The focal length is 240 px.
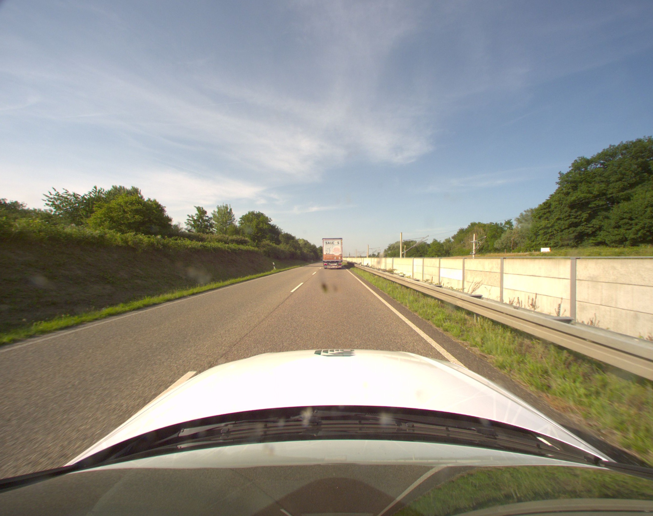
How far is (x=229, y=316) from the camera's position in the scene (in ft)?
21.1

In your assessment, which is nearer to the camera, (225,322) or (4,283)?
(225,322)

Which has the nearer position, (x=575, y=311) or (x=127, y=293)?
(x=127, y=293)

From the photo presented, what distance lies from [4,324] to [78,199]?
51529mm

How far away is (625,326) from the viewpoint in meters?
9.83

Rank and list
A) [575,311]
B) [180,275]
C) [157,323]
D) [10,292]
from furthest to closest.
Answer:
1. [180,275]
2. [575,311]
3. [10,292]
4. [157,323]

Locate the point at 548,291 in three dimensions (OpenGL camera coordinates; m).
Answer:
(11.89, -1.90, -13.33)

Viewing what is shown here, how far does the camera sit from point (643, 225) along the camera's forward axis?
37.2 metres

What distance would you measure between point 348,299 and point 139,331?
19.4ft

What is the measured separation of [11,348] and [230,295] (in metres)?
5.88

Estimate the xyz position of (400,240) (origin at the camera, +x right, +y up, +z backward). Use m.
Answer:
(12.23, 2.74, -42.94)

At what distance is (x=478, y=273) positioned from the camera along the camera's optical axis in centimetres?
1987

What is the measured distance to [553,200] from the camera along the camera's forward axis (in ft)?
193

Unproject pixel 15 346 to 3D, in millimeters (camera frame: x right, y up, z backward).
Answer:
(-5545, -1556, -4288)

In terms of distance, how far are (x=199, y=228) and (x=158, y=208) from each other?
22064 mm

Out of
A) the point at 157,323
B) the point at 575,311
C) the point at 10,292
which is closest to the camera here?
the point at 157,323

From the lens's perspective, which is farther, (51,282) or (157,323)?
(51,282)

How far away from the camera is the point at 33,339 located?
4.71 meters

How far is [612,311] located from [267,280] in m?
17.6

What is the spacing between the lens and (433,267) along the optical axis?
28.9 metres

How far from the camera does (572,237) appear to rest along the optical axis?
51.7m

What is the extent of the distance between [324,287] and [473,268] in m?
14.8

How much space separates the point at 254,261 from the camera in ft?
106
